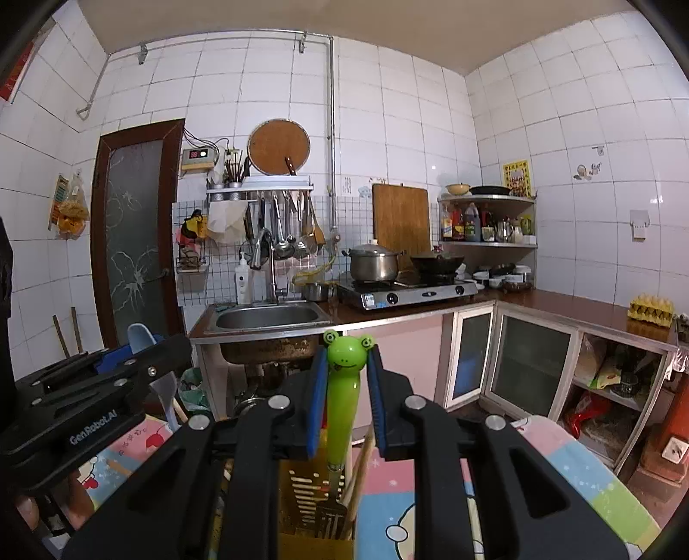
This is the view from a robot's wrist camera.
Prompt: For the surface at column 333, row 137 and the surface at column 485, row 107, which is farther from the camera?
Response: surface at column 485, row 107

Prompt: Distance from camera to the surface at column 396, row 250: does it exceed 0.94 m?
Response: Yes.

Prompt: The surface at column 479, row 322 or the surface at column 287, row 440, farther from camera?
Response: surface at column 479, row 322

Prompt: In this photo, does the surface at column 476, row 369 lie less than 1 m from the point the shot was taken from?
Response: No.

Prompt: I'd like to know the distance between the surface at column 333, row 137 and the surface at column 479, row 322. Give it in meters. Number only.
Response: 1.39

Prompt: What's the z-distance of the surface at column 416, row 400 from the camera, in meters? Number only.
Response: 0.07

